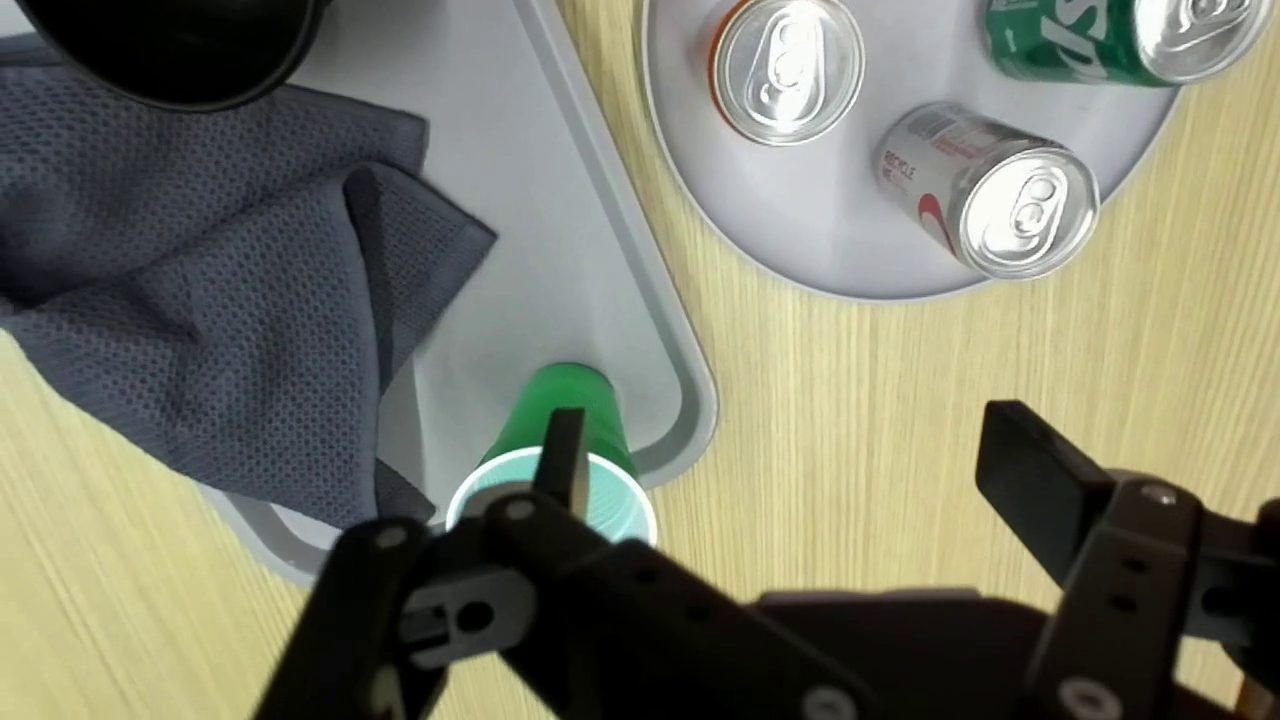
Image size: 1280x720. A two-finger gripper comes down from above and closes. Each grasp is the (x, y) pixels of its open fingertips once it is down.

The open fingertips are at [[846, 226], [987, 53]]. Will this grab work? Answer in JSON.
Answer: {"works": false, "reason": "slips"}

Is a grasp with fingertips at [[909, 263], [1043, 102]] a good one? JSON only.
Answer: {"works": true}

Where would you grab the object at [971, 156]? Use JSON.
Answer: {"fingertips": [[940, 275], [1046, 111]]}

